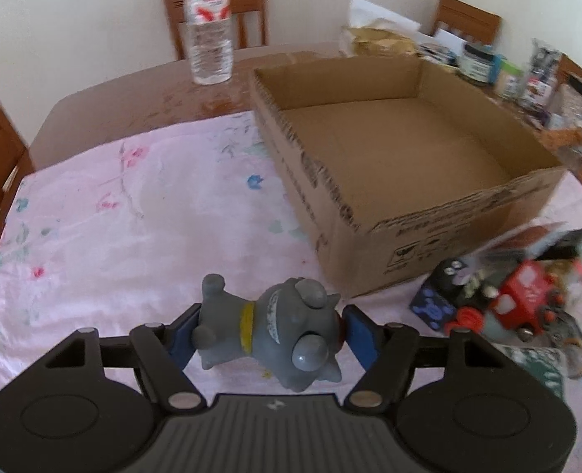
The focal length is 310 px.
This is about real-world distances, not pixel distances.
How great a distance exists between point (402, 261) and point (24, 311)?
0.292 metres

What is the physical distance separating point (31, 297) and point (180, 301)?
142 mm

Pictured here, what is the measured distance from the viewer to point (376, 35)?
0.461 m

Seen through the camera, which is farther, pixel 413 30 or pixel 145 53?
pixel 145 53

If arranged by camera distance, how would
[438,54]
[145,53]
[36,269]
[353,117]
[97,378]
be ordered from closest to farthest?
[97,378], [36,269], [353,117], [438,54], [145,53]

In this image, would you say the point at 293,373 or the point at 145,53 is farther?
the point at 145,53

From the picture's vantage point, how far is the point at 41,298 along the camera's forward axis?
0.187 meters

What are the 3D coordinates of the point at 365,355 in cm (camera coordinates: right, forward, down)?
(3.0, 11.3, 4.6)

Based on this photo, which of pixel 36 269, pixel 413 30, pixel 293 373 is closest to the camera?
pixel 293 373

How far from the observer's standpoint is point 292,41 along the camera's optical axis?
1127mm

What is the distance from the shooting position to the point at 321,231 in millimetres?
190

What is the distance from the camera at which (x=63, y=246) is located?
22.0 centimetres

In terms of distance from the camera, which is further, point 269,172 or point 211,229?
point 269,172

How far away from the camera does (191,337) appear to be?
0.408 feet

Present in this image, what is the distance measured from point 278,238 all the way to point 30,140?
4.544 feet

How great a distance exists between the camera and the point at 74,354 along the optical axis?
0.241 feet

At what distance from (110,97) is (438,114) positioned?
1.669 feet

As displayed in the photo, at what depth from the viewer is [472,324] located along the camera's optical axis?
0.151 meters

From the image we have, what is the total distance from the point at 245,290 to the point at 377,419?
16.0 cm

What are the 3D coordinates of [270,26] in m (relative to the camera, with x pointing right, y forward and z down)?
(-0.073, 1.042, -0.854)

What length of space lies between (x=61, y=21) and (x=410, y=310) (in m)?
1.325

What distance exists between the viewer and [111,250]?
22.0 centimetres

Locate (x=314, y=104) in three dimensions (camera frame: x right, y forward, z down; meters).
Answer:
(0.029, 0.347, -0.158)
